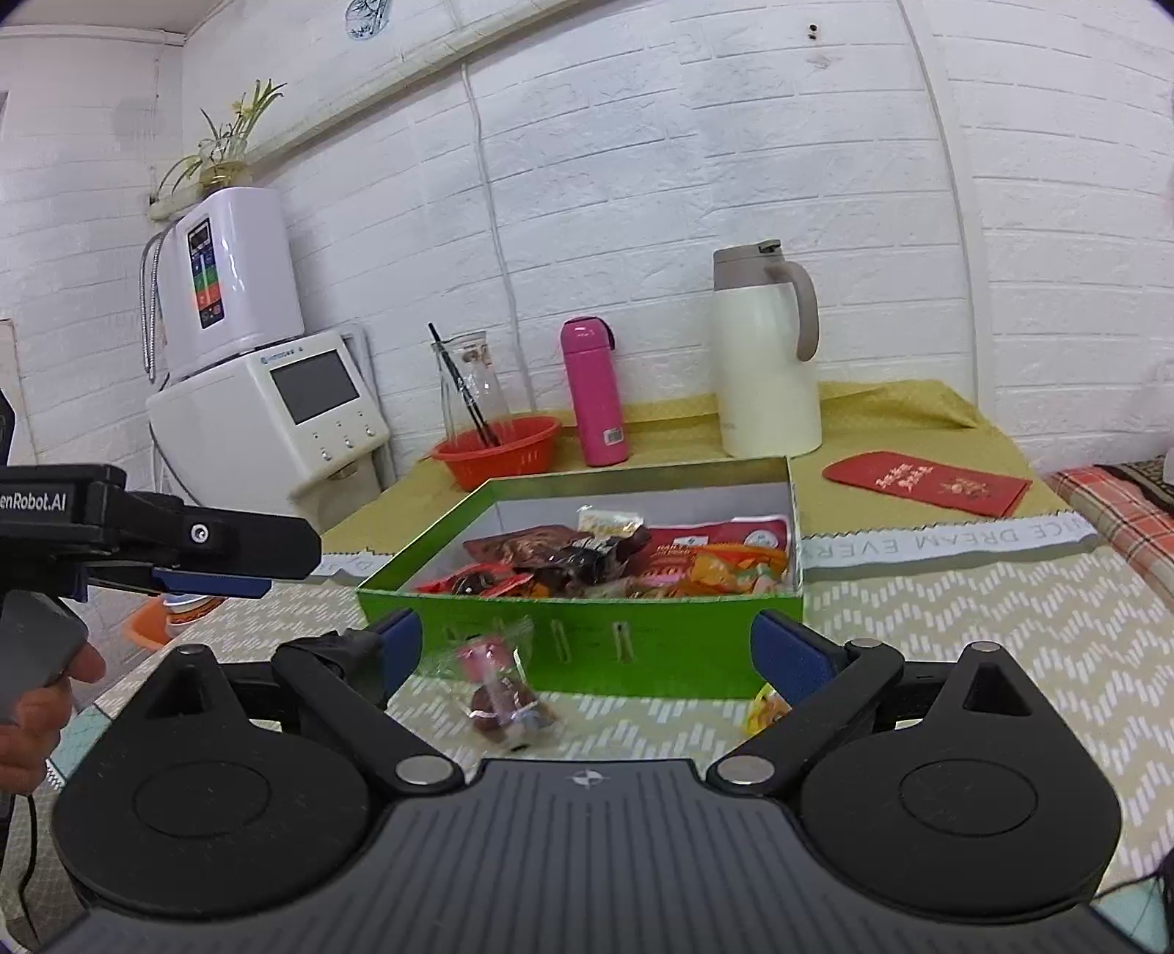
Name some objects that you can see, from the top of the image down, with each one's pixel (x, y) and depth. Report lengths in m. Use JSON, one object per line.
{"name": "green potted plant", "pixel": [218, 162], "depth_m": 0.668}
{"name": "white thermos jug", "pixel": [764, 319], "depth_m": 0.584}
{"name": "pink thermos bottle", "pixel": [588, 344], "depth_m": 0.691}
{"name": "clear glass pitcher", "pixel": [475, 406], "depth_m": 0.724}
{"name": "white water dispenser", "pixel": [295, 428], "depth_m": 0.726}
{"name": "orange plastic basket", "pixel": [471, 464], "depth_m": 0.689}
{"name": "red envelope", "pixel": [982, 493], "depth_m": 0.412}
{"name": "clear plastic snack packet", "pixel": [601, 523], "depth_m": 0.484}
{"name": "red snack packet", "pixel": [770, 531], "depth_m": 0.422}
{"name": "red snack packet", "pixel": [486, 580], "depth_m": 0.362}
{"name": "orange plastic basket", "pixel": [145, 628], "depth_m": 0.631}
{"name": "green cardboard box", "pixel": [690, 648], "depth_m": 0.268}
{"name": "clear plastic snack packet", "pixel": [485, 674], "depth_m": 0.273}
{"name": "yellow snack packet", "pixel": [768, 706], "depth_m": 0.244}

